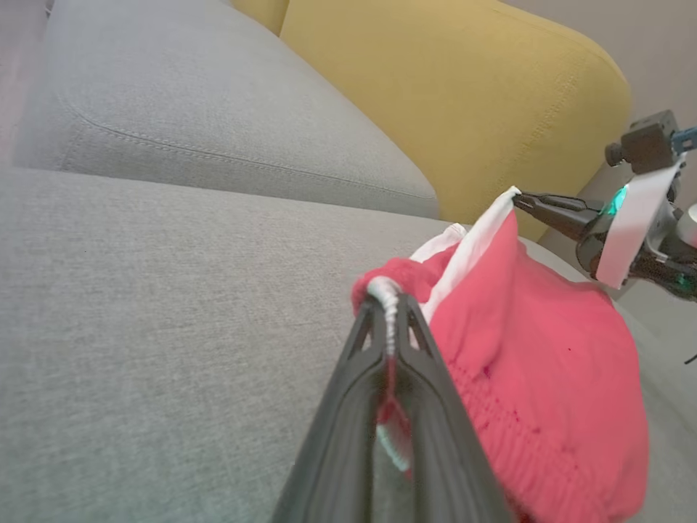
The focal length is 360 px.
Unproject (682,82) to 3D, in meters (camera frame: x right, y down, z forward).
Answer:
(0.667, -0.363, 0.631)

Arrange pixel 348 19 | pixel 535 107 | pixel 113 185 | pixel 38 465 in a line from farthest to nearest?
pixel 348 19 > pixel 535 107 > pixel 113 185 > pixel 38 465

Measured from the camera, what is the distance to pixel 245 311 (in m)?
0.164

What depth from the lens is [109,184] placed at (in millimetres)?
215

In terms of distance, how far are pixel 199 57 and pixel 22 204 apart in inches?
17.59

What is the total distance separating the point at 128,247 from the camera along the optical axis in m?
0.174

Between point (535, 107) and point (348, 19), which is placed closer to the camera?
point (535, 107)

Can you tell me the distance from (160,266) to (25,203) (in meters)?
0.070

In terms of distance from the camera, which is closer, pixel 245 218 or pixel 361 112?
pixel 245 218

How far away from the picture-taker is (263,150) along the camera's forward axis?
436mm

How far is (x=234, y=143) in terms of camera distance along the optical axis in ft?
1.365

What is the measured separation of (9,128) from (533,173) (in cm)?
111.1

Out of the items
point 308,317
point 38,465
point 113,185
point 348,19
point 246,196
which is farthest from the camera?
point 348,19

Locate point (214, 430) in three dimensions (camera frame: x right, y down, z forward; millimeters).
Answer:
(-43, 55, 118)

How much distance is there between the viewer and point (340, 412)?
0.067 metres

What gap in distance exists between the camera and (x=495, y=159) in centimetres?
62.2

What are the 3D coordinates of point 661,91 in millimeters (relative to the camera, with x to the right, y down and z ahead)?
(644, -354, 660)

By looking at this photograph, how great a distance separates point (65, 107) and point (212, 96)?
0.488ft

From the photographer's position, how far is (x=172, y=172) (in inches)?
14.82

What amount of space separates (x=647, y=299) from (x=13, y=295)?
1169 mm

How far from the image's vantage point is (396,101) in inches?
32.14

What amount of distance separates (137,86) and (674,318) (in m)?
1.181

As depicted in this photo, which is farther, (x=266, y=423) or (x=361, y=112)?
(x=361, y=112)
